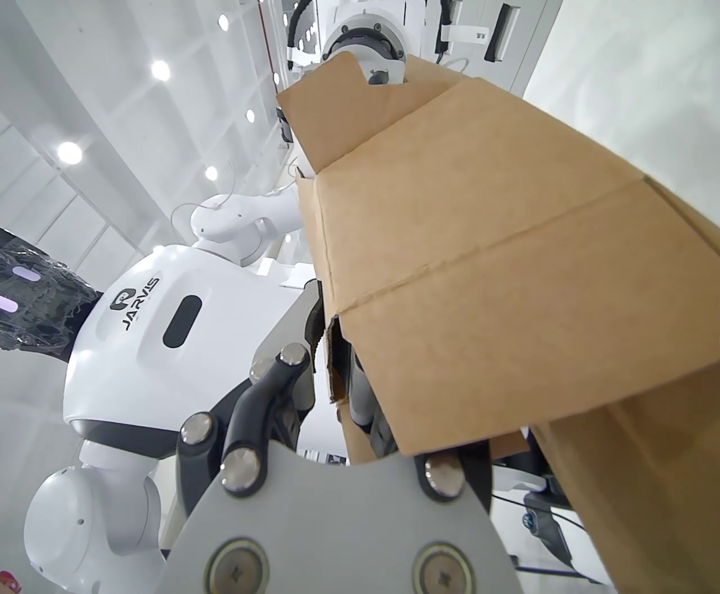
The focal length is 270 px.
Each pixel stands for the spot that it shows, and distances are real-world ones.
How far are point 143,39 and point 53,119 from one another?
1660 millimetres

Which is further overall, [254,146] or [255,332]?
[254,146]

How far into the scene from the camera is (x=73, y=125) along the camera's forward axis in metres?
2.786

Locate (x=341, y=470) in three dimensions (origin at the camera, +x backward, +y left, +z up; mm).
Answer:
(-60, 1, -41)

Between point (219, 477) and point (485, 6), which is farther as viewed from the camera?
point (485, 6)

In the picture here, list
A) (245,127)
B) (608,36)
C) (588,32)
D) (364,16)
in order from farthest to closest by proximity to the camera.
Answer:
(245,127), (588,32), (608,36), (364,16)

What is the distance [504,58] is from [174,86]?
4851mm

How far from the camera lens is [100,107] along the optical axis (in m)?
2.949

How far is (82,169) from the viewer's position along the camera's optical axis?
2.970m

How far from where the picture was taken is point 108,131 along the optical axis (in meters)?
3.069

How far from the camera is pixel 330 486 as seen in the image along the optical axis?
57mm

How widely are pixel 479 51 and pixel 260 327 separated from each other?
2.710 feet

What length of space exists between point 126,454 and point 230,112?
19.027 feet

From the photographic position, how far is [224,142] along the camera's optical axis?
15.569ft

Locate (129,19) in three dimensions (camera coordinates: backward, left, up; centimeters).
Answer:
(-301.4, 268.6, 340.0)

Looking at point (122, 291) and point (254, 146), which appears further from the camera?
point (254, 146)

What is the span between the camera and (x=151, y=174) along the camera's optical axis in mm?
3659

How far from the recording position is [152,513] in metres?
0.322

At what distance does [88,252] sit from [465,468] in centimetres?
434.3

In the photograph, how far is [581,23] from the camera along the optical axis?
30.8cm

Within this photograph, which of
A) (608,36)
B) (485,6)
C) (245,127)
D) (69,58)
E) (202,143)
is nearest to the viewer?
(608,36)

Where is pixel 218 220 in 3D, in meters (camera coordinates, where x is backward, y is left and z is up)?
(-0.460, 0.217, 0.117)

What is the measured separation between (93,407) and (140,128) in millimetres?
4571
